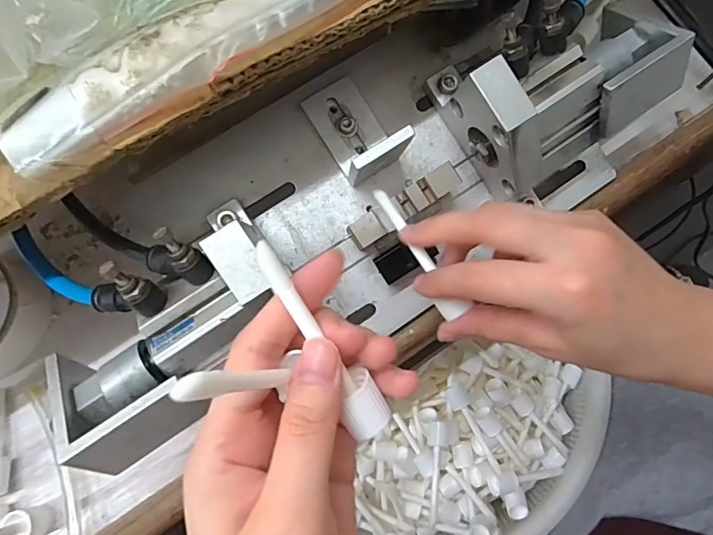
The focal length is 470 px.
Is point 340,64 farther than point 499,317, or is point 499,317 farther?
point 340,64

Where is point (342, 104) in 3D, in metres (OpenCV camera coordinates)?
(-0.008, -0.101, 0.287)

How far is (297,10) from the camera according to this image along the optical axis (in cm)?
19.4

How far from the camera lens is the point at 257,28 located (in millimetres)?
191

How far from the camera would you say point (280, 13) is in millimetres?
193

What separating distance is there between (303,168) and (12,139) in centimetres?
14.1

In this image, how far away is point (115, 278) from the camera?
8.59 inches

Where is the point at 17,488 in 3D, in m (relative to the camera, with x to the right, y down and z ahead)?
(-0.210, 0.137, 0.322)

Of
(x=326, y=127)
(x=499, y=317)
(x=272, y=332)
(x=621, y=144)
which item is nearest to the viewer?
(x=272, y=332)

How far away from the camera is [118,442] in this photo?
260mm

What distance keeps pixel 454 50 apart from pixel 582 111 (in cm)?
9.4

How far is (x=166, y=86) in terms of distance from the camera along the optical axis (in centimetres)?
19.5

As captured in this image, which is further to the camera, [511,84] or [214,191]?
[214,191]

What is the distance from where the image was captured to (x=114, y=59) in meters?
0.20

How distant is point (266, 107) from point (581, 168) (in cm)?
21.0

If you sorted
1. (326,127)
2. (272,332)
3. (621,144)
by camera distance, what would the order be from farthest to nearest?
1. (621,144)
2. (326,127)
3. (272,332)

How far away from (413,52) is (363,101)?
0.05 metres

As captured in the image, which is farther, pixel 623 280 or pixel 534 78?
pixel 534 78

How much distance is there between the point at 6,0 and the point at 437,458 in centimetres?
40.5

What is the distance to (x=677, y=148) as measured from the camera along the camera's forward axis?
12.15 inches

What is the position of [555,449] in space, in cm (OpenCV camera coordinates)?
(19.0, 17.2, 44.3)

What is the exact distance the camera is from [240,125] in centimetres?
29.0

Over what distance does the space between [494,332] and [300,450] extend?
0.12m
